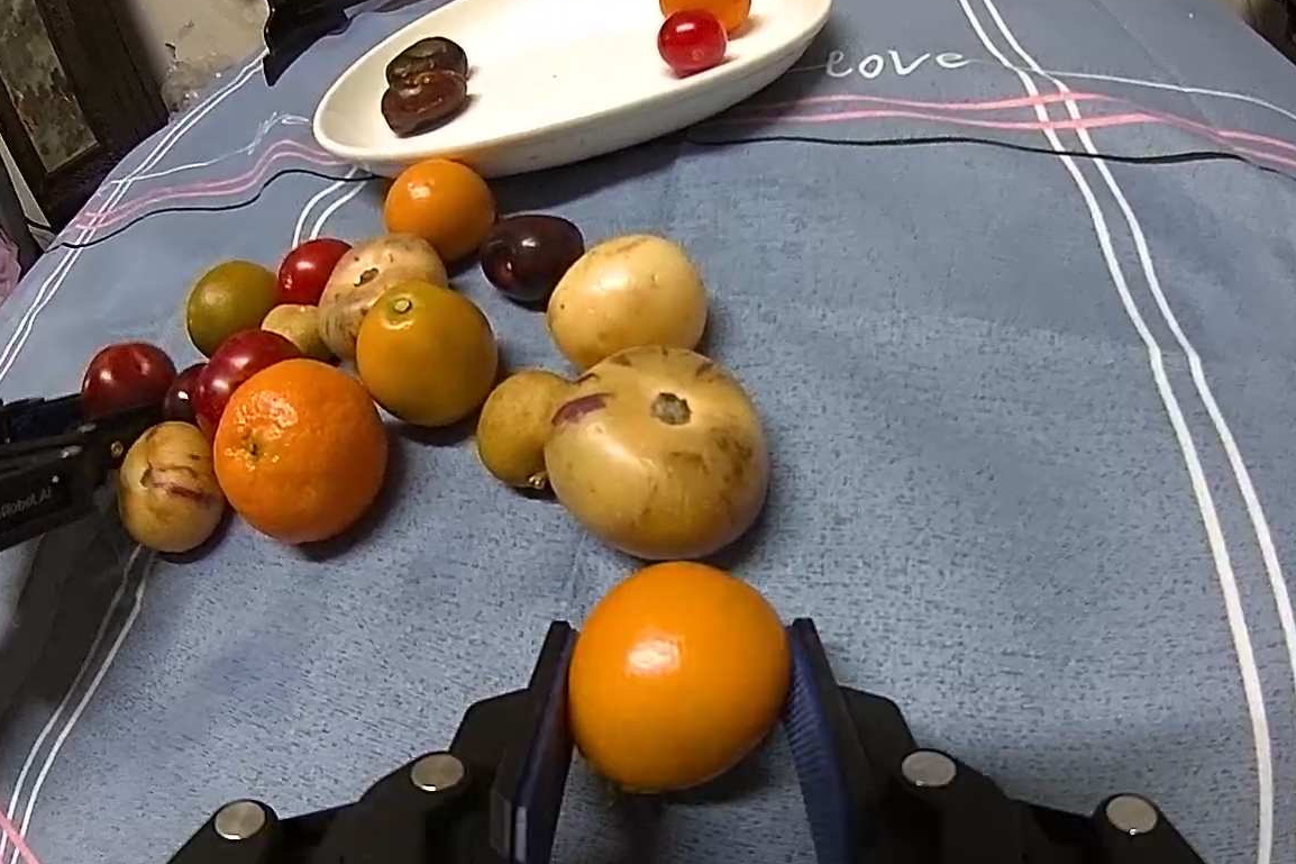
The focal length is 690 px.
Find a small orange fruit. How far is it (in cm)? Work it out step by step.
Pixel: (680, 663)
Opposite edges: (581, 633), (770, 728)
Size in the image = sqrt((770 - 581)^2 + (728 - 633)^2) = 212 px
Actual size: about 3.2 cm
Distance = focal length * actual size / size in the image = 690 * 3.2 / 212 = 10.4 cm
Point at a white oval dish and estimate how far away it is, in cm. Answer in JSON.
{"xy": [573, 80], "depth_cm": 29.1}
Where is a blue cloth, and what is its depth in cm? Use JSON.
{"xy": [1178, 480], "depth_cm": 13.3}
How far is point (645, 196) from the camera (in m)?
0.226
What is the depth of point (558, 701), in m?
0.098
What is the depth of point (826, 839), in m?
0.077
